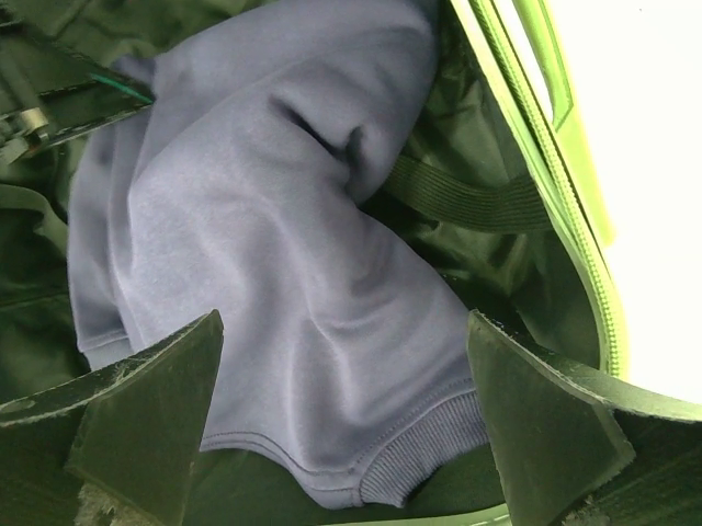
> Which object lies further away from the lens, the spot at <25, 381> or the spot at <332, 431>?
the spot at <25, 381>
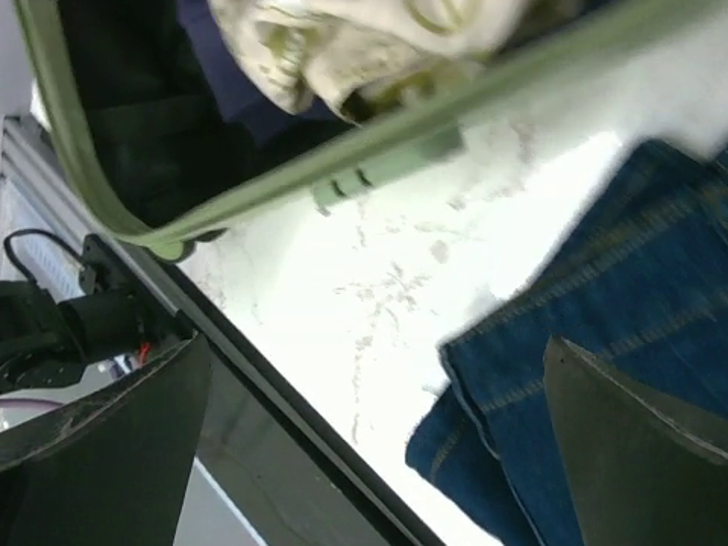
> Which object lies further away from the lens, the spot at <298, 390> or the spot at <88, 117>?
the spot at <298, 390>
